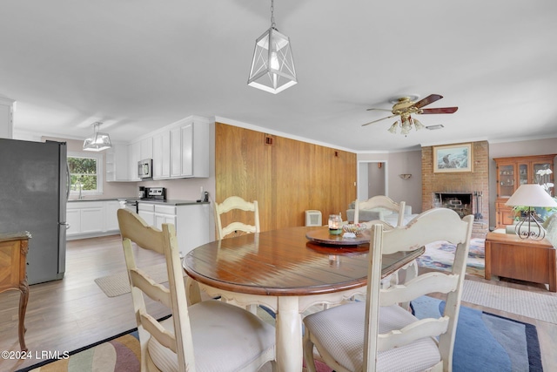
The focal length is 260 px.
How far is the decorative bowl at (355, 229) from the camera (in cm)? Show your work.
Edges: (342, 229), (366, 228)
Physical size ~ 16.7 cm
Apparent size = sqrt((366 - 342)**2 + (229 - 228)**2) = 24 px
Distance = focal length * physical size / apparent size = 260 * 16.7 / 24 = 180.9 cm
